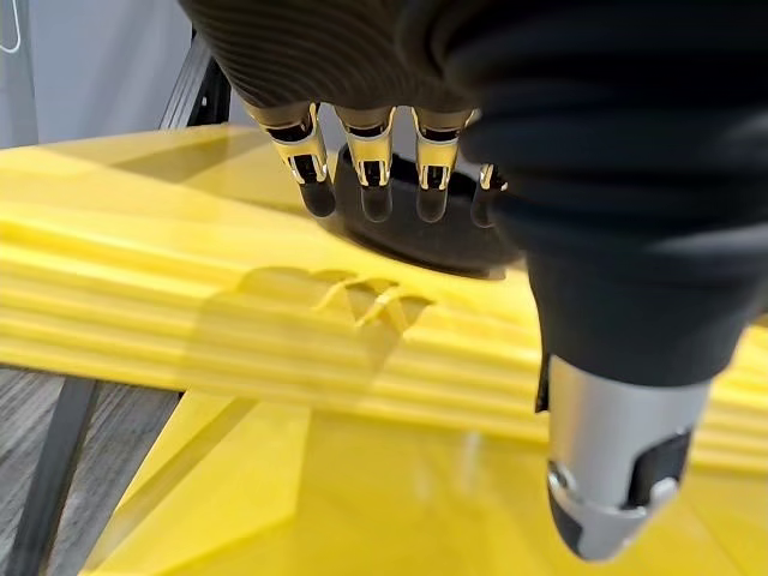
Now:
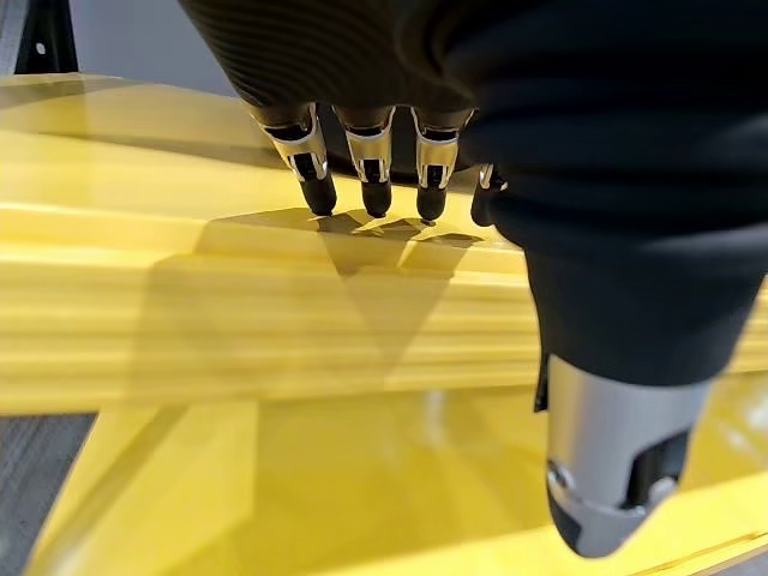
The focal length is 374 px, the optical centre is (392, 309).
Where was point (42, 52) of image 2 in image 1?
[204, 104]
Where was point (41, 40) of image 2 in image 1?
[206, 94]
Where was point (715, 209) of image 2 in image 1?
on the gripper
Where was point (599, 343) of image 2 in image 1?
on the gripper
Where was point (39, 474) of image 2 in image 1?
[115, 441]
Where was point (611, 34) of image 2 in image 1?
on the gripper
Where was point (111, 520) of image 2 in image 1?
[181, 489]
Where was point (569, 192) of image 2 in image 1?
on the gripper
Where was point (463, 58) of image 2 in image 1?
on the gripper
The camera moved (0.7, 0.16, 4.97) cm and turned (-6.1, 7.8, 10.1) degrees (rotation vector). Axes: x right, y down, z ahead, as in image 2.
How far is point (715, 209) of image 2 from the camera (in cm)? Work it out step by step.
Same point in image 1: it moves with the camera, so can't triangulate
Depth by eye ≈ 4.6 cm
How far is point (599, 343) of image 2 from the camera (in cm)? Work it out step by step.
Same point in image 1: it moves with the camera, so can't triangulate
Depth by eye ≈ 5.7 cm
